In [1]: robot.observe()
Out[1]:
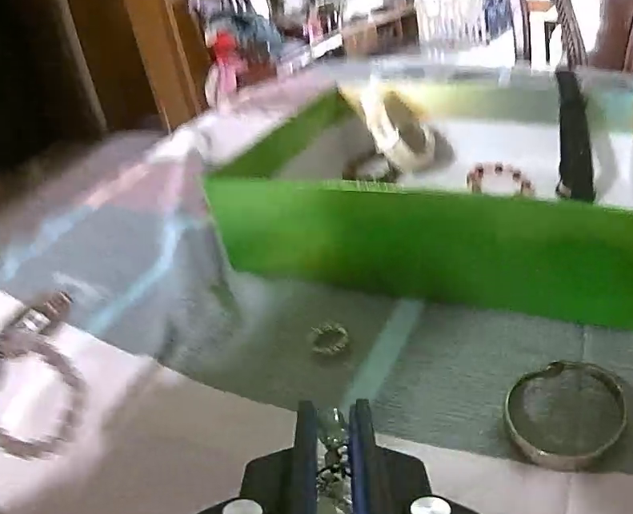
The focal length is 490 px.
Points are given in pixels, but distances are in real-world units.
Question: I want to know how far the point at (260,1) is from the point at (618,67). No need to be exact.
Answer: 133 inches or so.

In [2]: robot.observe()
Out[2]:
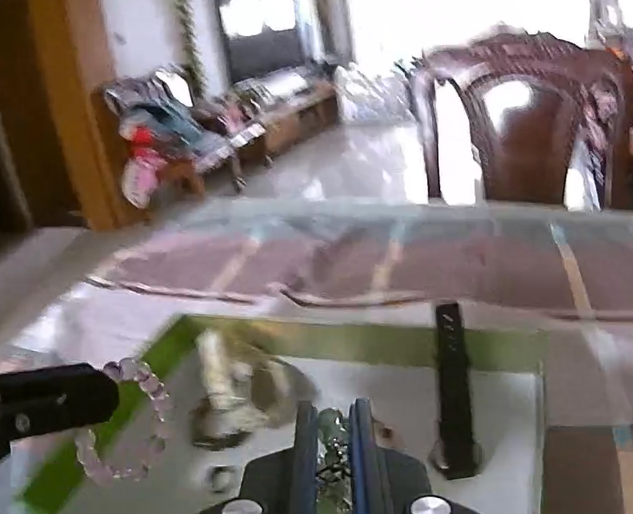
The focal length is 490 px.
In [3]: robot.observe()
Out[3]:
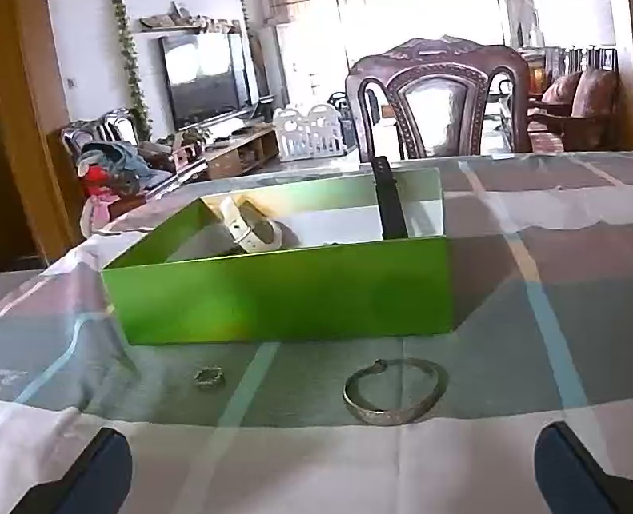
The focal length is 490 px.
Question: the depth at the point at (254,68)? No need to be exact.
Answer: 229 inches, roughly.

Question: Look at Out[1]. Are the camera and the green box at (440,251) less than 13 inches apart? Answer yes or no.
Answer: yes

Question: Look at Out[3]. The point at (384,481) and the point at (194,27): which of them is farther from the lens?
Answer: The point at (194,27), it's more distant.

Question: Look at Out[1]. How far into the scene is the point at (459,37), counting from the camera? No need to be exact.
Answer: Somewhere near 177 inches.

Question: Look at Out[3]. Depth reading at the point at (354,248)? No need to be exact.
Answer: The point at (354,248) sits about 13 inches away.

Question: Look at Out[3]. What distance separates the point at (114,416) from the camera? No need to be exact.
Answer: Estimated at 12 inches.

